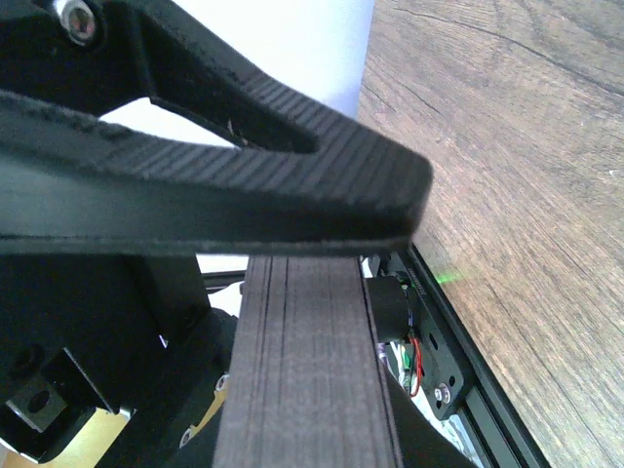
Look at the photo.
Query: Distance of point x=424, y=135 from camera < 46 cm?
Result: yes
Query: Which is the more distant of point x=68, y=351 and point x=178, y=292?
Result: point x=178, y=292
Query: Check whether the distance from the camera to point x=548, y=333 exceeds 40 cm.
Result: no
